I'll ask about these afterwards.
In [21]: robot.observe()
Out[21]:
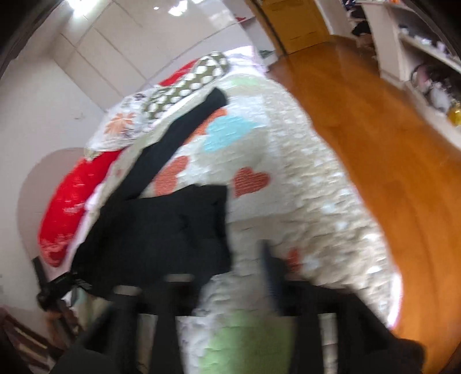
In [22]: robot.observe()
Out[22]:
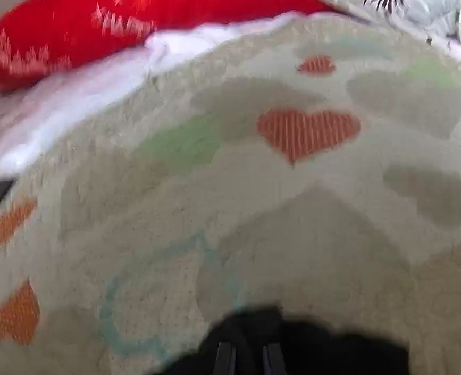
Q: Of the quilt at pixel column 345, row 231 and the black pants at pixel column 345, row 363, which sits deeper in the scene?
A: the quilt
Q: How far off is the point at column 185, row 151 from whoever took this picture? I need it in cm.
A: 29.0 centimeters
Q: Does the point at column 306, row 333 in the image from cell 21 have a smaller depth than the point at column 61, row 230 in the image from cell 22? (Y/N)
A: Y
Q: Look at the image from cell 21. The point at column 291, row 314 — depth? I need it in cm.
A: 6.8 centimeters
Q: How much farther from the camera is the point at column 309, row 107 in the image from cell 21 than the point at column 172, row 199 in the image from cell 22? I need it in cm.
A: 82.3 centimeters
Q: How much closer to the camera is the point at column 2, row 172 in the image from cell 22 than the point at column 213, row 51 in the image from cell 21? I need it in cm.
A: 105.3 centimeters
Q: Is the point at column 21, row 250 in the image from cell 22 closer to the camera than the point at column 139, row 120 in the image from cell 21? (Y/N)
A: Y
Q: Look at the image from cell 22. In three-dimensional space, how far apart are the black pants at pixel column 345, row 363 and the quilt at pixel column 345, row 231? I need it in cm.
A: 8.9 centimeters
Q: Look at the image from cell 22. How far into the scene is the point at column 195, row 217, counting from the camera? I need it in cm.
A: 22.3 centimeters
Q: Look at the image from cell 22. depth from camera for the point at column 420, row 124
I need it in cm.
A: 25.4 centimeters
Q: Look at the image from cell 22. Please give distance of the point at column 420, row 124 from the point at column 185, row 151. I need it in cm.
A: 21.0 centimeters
